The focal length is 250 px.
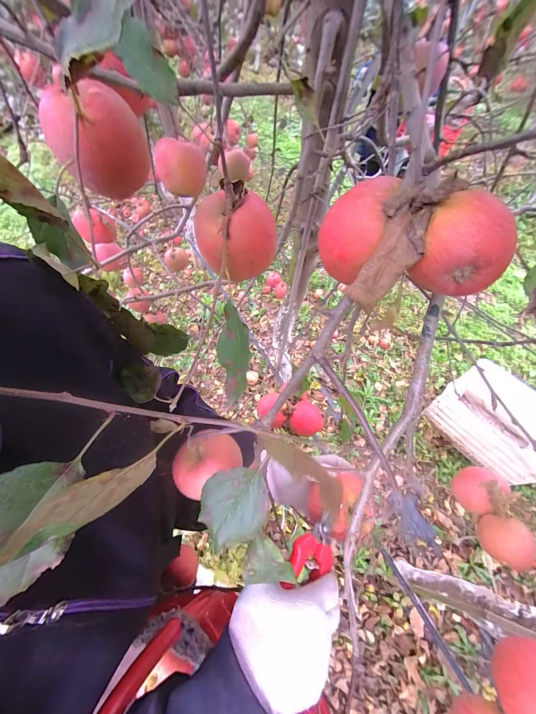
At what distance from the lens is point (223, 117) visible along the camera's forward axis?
1.579 feet

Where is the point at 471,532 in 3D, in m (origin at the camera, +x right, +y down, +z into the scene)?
(0.884, 0.764, 1.095)

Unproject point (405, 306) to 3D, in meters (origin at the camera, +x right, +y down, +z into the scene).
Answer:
(1.012, -0.370, 1.860)

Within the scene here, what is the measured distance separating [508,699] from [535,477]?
122.0 centimetres

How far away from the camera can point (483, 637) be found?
2.913 feet

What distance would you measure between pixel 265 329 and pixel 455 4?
4.945 feet

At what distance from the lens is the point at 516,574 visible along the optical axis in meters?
1.004

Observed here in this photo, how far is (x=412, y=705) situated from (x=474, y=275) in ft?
4.626

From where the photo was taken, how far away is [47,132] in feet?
0.617

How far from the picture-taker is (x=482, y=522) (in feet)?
1.280

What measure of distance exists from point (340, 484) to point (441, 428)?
1345mm

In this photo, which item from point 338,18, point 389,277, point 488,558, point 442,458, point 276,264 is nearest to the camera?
point 389,277

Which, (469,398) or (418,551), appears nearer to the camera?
(418,551)

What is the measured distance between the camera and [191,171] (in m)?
0.372

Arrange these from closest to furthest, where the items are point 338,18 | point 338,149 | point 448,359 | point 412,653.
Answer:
1. point 338,18
2. point 338,149
3. point 412,653
4. point 448,359

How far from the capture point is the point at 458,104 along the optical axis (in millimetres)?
482

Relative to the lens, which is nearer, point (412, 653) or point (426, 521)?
point (412, 653)

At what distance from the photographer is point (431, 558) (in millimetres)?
1026

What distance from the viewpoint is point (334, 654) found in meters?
0.876

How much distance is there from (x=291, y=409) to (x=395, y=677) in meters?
1.069

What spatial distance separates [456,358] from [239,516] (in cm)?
199.6

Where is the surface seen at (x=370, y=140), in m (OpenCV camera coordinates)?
(0.211, -0.446, 0.520)

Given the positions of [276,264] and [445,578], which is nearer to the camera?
[445,578]
